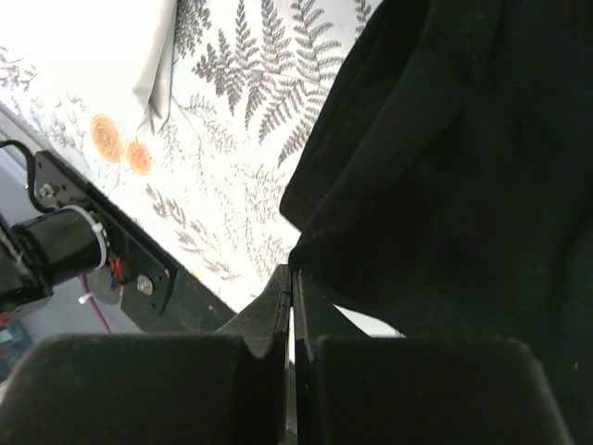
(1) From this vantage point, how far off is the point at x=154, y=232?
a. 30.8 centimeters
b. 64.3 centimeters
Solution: a. 30.8 centimeters
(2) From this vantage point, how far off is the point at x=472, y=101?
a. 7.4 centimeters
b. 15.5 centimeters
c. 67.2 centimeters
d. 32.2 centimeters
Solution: b. 15.5 centimeters
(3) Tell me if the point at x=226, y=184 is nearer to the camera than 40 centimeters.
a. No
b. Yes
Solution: b. Yes
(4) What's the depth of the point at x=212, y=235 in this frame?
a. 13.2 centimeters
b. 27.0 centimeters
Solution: b. 27.0 centimeters
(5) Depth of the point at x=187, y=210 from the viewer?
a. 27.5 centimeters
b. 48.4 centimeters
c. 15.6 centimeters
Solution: a. 27.5 centimeters
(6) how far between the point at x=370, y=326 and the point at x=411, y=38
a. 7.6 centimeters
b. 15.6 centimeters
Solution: b. 15.6 centimeters
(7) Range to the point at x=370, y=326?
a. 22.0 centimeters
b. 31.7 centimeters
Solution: a. 22.0 centimeters
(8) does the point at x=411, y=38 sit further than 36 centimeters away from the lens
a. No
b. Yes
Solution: a. No
